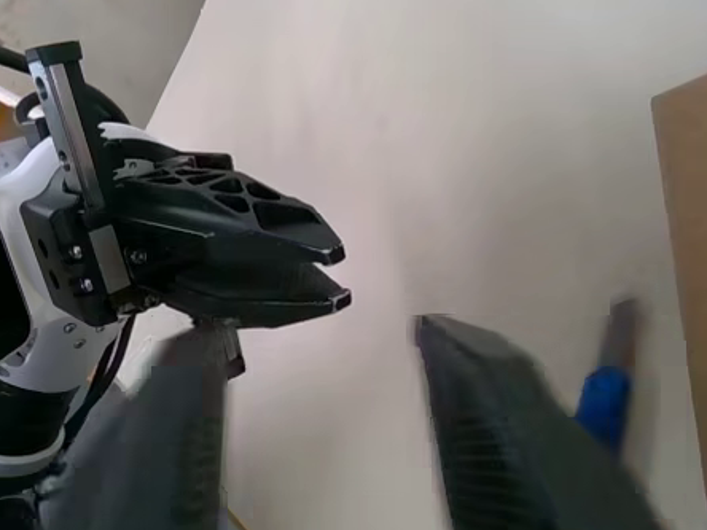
The range from the camera to the surface at (64, 336) is 24.1 cm.
Measured point to point, the surface at (85, 346) and the surface at (214, 18) are 51.6 cm apart.
In camera coordinates, the surface at (214, 18) has a depth of 67.0 cm.
